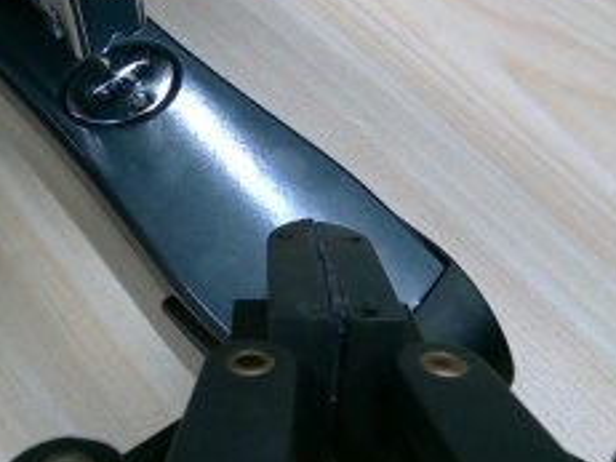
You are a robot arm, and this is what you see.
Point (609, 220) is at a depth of 15.3 centimetres.
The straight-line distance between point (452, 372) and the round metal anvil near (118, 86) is 10.2 centimetres.
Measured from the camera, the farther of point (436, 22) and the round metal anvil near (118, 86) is point (436, 22).
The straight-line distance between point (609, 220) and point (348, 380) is 10.9 centimetres.
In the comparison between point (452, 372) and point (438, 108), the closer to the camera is point (452, 372).
